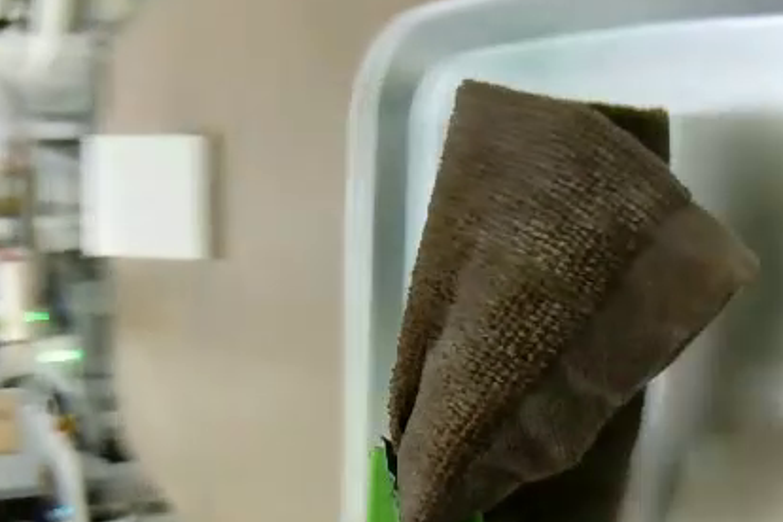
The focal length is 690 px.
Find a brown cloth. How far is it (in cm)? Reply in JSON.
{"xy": [572, 269], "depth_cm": 10.9}
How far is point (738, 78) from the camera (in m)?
0.19
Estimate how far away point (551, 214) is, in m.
0.11
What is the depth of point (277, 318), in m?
0.48
